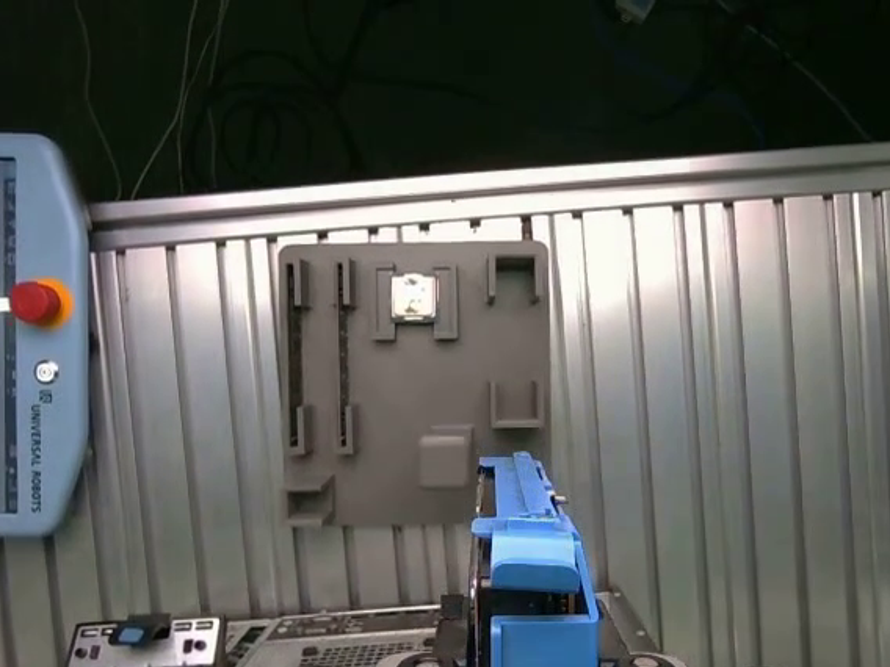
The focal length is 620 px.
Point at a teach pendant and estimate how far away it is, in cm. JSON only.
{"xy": [27, 329], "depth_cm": 44.7}
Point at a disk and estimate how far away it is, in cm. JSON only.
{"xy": [528, 602], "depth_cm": 12.0}
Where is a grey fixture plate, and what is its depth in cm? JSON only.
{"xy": [412, 378], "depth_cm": 47.9}
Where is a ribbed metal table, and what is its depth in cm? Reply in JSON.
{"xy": [771, 393], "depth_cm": 49.2}
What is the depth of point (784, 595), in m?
0.50
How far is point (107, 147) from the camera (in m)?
1.31
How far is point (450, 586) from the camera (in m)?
0.49
